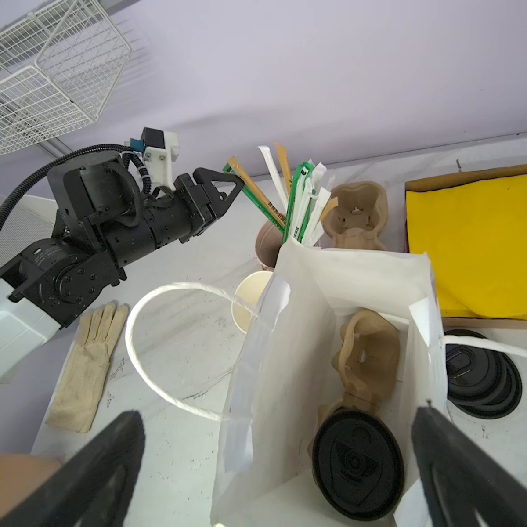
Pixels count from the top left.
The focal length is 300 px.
Starting at the straw cup @ (267,244) and applying the offset to the takeout coffee @ (357,464) twice, on which side of the takeout coffee @ (357,464) do you land, left or right?
Answer:
Right.
If someone at the camera is told to take the leftmost of the two, which do they pick, the straw cup @ (267,244) or the takeout coffee @ (357,464)?
Answer:
The straw cup.
If pixels are streamed from the bottom row upward, does the takeout coffee @ (357,464) arrive before the straw cup @ (267,244)?
Answer:
Yes.
Reading the image line by line, starting at the top like a page of text, which of the straw cup @ (267,244) or the takeout coffee @ (357,464) comes later?
Answer:
The takeout coffee.
